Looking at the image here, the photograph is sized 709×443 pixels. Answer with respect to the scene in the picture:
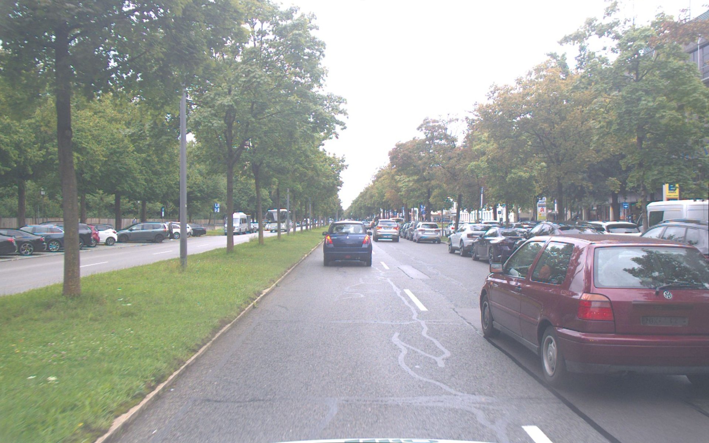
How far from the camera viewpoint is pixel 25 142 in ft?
107

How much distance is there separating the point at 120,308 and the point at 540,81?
726 inches

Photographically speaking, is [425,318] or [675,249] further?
[425,318]

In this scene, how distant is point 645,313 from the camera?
179 inches

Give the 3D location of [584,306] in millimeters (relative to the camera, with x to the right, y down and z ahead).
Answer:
(1917, 725, 5105)

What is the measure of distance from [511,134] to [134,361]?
2060 centimetres

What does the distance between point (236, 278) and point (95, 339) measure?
6.85m

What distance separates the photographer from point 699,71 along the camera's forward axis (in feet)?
50.6

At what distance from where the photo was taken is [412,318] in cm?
950

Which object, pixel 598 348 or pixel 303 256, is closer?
pixel 598 348

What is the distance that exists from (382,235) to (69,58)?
119 feet

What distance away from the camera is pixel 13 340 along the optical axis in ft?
21.5

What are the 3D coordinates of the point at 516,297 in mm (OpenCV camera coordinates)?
(1775, 861, 6779)

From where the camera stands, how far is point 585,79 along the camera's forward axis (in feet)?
53.8

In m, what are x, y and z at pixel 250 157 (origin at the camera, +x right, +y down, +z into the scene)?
(-4.96, -2.61, 27.04)

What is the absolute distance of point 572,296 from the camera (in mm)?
5503

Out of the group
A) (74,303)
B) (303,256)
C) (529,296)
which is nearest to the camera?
(529,296)

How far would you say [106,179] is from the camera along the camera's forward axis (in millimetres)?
50576

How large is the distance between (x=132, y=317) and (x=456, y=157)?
3089 centimetres

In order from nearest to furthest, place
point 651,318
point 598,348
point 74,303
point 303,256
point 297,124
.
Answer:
point 651,318 < point 598,348 < point 74,303 < point 297,124 < point 303,256

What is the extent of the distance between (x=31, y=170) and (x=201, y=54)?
1221 inches

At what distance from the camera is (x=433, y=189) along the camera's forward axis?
6042 centimetres

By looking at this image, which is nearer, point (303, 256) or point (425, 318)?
point (425, 318)
